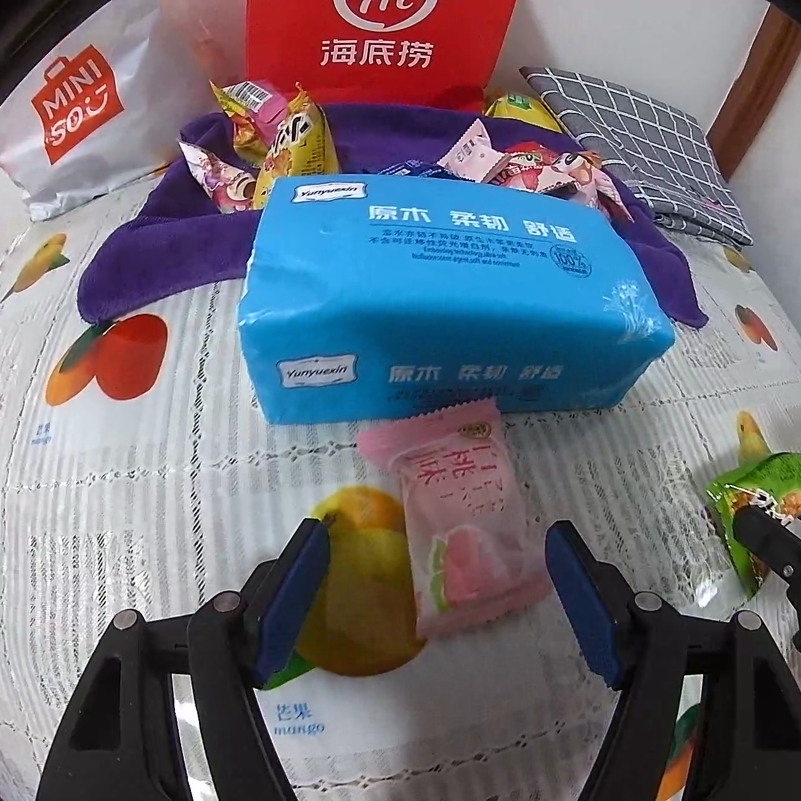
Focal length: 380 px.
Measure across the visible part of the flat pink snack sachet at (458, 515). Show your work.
Real size ≈ 4.1 cm
Edge pixels: (406, 532), (522, 495)
Size in pixels = √((522 − 406)² + (532 − 495)²) = 122 px
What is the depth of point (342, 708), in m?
0.092
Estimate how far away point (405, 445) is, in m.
0.123
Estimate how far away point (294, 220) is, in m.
0.105
